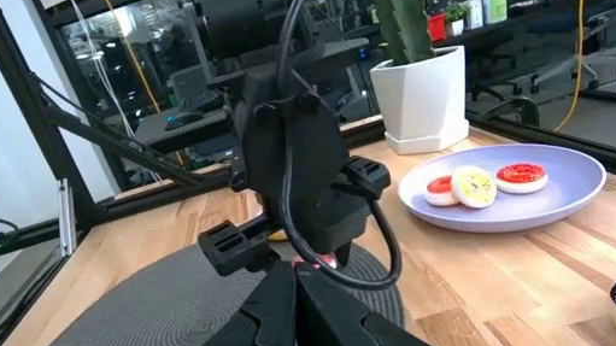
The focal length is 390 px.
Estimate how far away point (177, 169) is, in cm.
77.8
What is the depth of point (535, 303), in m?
0.29
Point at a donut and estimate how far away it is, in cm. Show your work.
Position in the image: (474, 186)
Edges: (452, 186), (496, 186)
Size in pixels = 496 - 452 = 44 px
Actual size ≈ 4.9 cm
Depth = focal length × actual size / size in pixels = 390 × 4.9 / 44 = 43.4 cm
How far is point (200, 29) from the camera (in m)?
0.26
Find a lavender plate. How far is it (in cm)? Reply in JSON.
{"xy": [479, 221], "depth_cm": 37.0}
